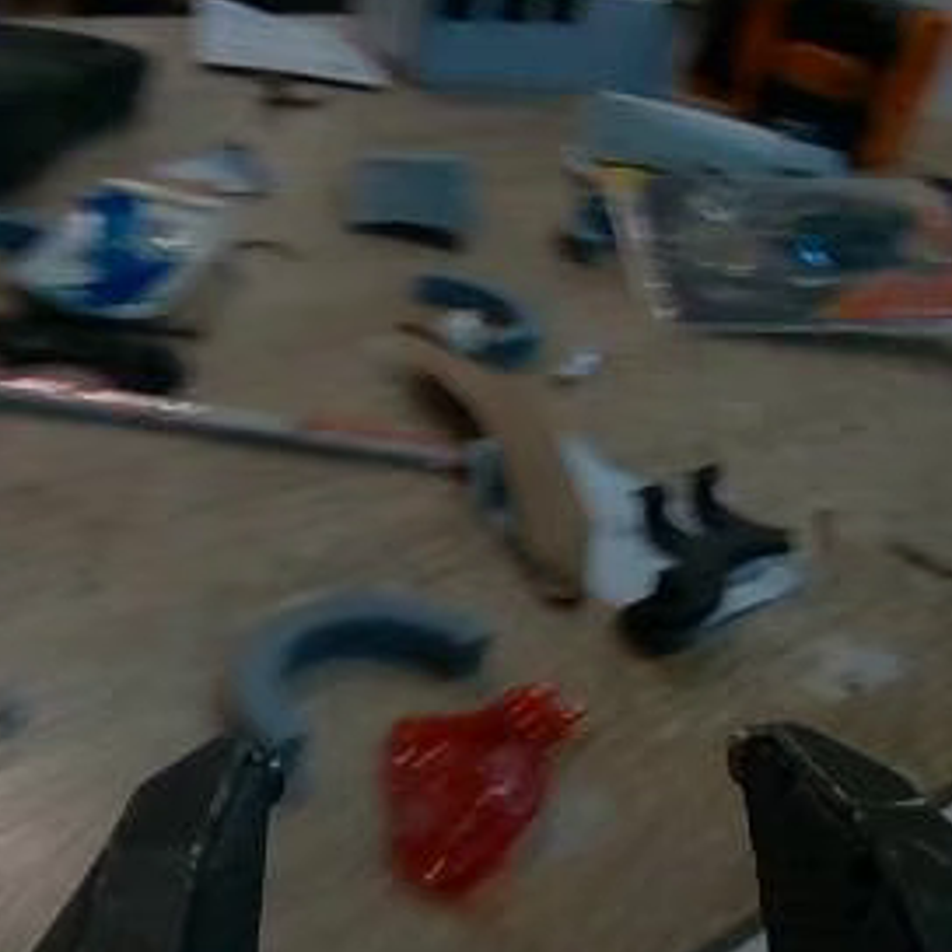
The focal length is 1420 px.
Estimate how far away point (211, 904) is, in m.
0.088
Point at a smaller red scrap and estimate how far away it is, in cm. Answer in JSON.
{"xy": [467, 775], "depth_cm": 28.1}
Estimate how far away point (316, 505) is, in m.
0.369
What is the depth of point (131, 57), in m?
0.642
